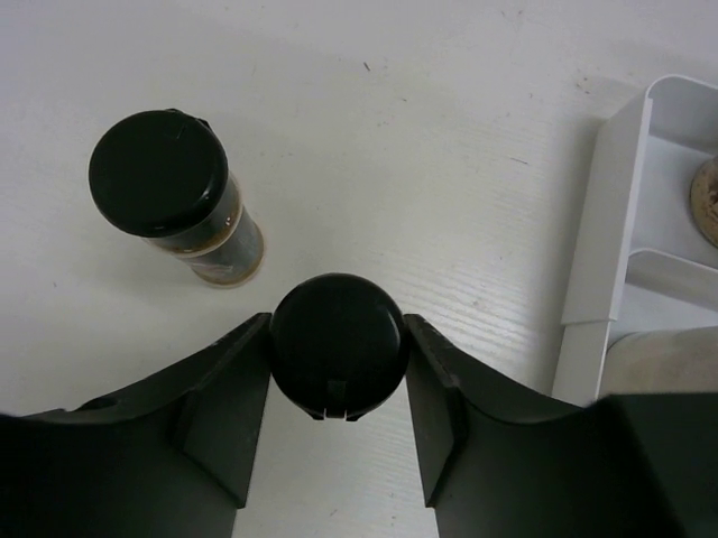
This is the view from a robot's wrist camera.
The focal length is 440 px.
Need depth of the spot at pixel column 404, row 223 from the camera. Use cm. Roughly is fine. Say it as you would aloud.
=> Twenty-four centimetres.
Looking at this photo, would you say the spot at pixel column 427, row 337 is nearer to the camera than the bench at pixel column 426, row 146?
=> Yes.
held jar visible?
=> Yes.
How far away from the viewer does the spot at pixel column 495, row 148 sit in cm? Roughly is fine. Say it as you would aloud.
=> Twenty-five centimetres.
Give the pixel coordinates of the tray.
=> column 611, row 247
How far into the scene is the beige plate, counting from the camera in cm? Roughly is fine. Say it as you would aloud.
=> Not in the image.
